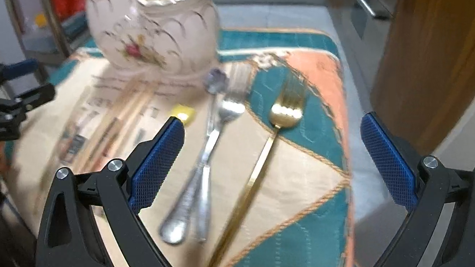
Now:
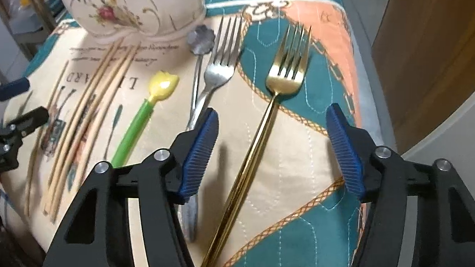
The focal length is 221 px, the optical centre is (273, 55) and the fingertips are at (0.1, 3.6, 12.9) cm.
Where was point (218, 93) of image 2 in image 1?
[230, 125]
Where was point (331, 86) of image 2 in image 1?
[323, 122]
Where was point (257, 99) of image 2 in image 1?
[262, 130]
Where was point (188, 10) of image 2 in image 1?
[206, 56]
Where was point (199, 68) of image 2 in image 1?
[212, 104]
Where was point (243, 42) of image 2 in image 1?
[252, 85]
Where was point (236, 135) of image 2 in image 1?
[243, 158]
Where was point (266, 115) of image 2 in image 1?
[268, 143]
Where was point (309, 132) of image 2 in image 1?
[304, 157]
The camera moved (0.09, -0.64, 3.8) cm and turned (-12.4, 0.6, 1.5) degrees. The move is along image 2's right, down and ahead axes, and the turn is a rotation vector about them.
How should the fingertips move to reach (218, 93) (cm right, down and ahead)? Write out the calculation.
Same point in image 1: (230, 125)
Lens distortion: too large to triangulate
Depth by eye ~ 15.8 cm
Right of the camera ~ -4.1 cm
Down from the camera ~ 2.7 cm
From the fingertips = (right, down, depth) - fingertips = (-4.1, 2.7, 15.8) - (0.1, 3.6, 12.9) = (-4.2, -0.9, 2.9) cm
Would the fingertips close on that exact spot? no
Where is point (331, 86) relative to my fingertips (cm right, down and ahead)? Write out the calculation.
Same point in image 1: (323, 122)
Lens distortion: too large to triangulate
Depth by eye ~ 15.8 cm
Right of the camera ~ 4.3 cm
Down from the camera ~ 2.3 cm
From the fingertips = (right, down, depth) - fingertips = (4.3, 2.3, 15.8) - (0.1, 3.6, 12.9) = (4.2, -1.3, 2.9) cm
Would the fingertips close on that exact spot? no
